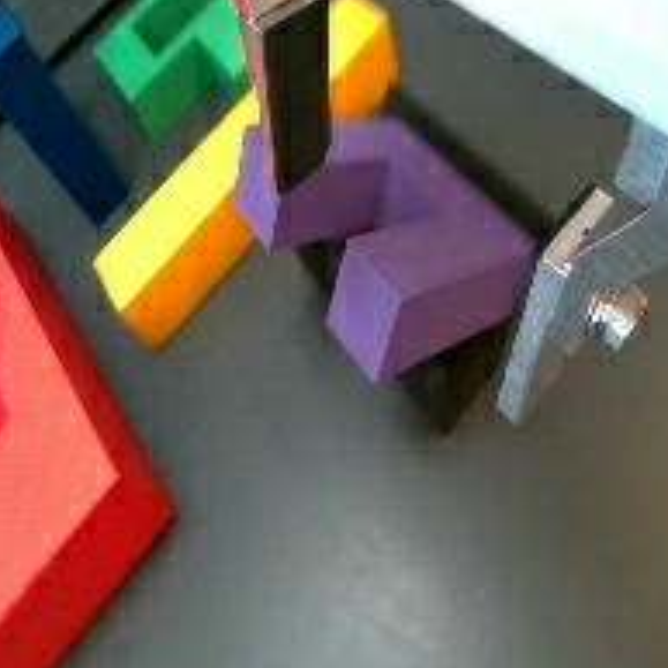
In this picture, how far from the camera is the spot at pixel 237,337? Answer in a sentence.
The distance between the lens and the spot at pixel 237,337 is 0.318 meters.

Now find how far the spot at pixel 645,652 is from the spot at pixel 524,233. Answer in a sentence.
The Euclidean distance from the spot at pixel 524,233 to the spot at pixel 645,652 measures 0.147 meters.

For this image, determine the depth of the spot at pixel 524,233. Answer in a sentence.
The spot at pixel 524,233 sits 0.257 meters from the camera.

